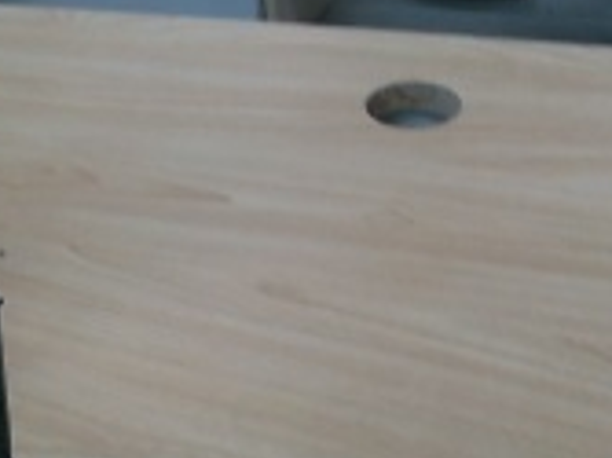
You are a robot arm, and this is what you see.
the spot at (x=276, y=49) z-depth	48.8 cm
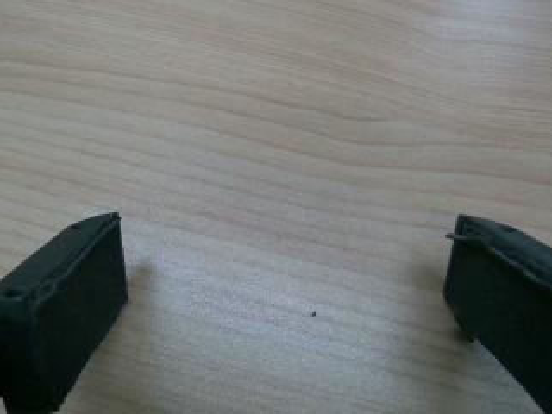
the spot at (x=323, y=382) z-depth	9.1 cm
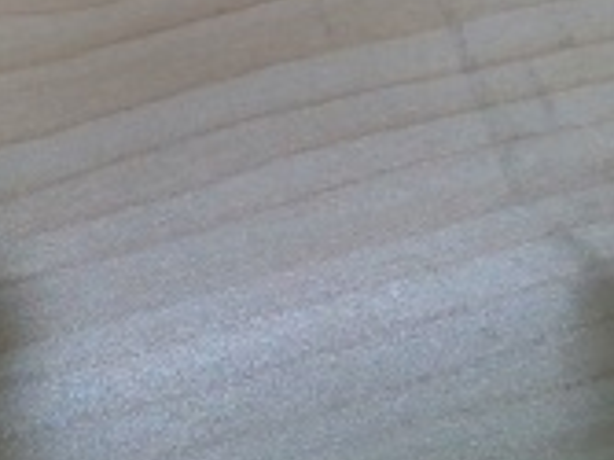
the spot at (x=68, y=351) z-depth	9.9 cm
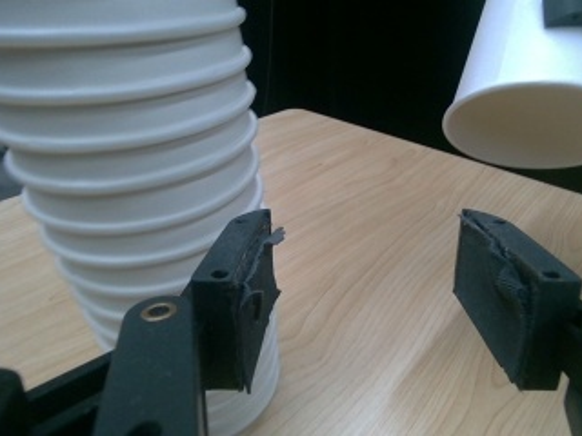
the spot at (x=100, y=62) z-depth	10.9 cm
